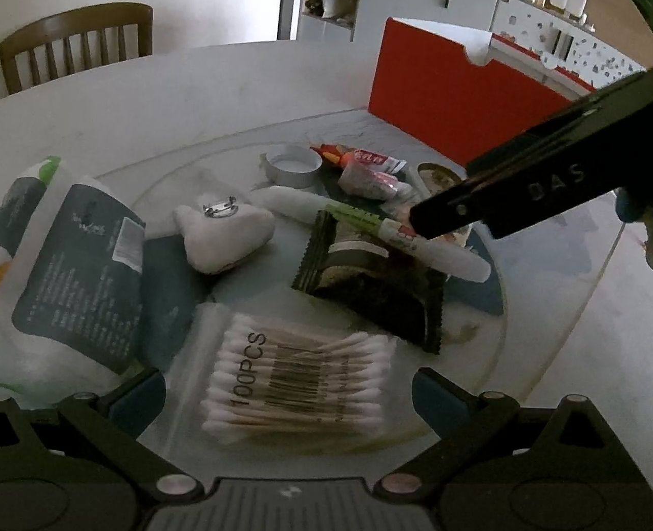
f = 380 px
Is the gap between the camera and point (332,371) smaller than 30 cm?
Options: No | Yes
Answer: Yes
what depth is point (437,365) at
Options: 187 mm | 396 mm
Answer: 187 mm
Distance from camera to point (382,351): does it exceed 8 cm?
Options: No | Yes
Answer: Yes
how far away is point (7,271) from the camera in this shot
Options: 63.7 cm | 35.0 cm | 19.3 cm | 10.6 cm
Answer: 10.6 cm
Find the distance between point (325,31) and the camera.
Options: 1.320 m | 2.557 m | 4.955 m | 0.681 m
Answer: 2.557 m
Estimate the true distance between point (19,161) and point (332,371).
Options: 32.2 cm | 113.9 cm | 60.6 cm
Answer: 32.2 cm
